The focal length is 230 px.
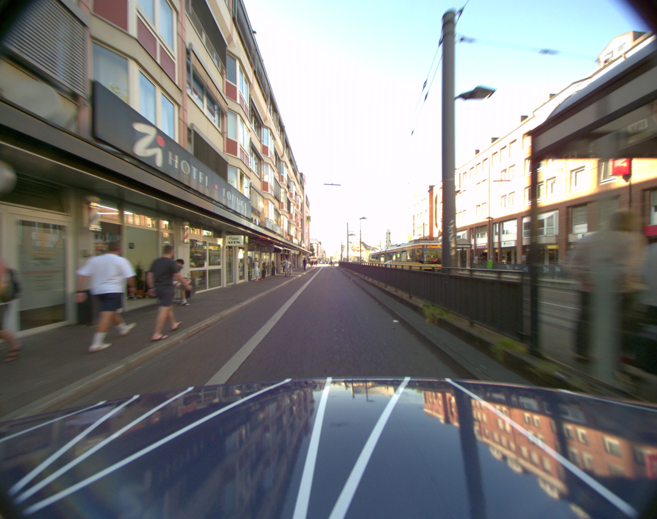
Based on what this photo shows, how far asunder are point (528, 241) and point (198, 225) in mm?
31253

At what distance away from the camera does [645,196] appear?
16.3 meters

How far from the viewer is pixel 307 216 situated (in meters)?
48.7

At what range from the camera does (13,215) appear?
4.03 m

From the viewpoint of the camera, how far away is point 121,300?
13.5 ft

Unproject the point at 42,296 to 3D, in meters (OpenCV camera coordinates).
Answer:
(-5.53, 0.66, 4.44)

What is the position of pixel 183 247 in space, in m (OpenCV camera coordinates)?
(-5.40, -0.54, 8.53)

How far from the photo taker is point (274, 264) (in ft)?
72.4

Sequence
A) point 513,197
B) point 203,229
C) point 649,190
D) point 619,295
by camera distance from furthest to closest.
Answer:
point 513,197
point 649,190
point 203,229
point 619,295

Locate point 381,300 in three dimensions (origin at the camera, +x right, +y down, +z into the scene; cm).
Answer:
(187, 138, 836)

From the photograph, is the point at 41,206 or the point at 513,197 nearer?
the point at 41,206

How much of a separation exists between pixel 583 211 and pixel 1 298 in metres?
32.3

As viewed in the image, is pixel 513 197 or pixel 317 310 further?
pixel 513 197

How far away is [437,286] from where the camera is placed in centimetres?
484

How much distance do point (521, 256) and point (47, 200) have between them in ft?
117

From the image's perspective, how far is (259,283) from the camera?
50.2ft

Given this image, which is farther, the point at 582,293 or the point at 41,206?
the point at 41,206

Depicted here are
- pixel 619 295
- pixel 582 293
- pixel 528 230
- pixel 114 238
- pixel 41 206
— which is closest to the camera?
pixel 619 295

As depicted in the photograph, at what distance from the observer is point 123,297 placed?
162 inches

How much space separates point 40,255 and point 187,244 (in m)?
4.01

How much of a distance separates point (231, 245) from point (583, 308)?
12.1m

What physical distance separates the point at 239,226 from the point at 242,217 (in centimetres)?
55

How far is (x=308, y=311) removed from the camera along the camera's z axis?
24.9 feet
